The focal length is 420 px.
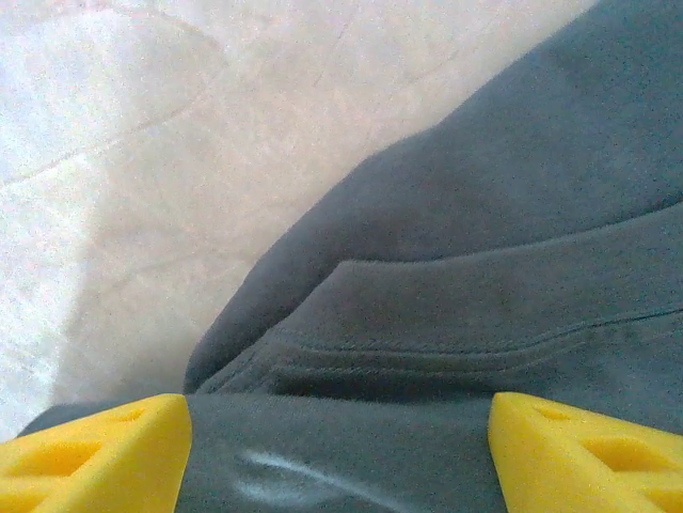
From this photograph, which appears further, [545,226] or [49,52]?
[49,52]

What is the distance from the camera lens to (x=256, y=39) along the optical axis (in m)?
0.124

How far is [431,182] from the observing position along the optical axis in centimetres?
10.9

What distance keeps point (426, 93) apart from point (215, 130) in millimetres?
65

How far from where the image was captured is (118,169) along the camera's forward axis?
138mm

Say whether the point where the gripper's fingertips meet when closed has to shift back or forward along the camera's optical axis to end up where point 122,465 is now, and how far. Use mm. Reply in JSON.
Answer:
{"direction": "back", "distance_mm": 27}

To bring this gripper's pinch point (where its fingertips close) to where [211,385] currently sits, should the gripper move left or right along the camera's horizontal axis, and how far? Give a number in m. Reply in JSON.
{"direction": "left", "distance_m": 0.036}

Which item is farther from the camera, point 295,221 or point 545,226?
point 295,221

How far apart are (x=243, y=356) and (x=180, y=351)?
0.130 feet

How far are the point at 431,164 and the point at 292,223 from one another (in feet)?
0.152

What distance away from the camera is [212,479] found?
104mm

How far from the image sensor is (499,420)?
88 mm

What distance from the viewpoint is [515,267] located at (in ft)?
0.345

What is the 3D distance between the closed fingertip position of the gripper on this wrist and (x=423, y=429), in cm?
2.1

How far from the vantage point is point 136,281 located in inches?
5.66

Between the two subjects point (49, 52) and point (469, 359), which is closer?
point (469, 359)

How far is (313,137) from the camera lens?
0.126 metres

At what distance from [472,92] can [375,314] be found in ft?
0.222

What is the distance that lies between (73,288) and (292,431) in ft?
0.332

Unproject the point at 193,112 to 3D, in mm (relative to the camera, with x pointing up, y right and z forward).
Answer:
(45, -44, 130)

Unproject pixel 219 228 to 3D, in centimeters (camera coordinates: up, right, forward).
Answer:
(1.0, -3.8, 13.6)

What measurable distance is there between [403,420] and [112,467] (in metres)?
0.062

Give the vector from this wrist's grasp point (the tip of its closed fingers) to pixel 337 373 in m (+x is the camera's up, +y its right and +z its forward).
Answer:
(0.005, 0.000, 0.018)

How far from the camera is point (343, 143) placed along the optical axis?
12.5 cm

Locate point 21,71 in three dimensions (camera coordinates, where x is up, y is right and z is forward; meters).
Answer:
(0.062, -0.104, 0.137)
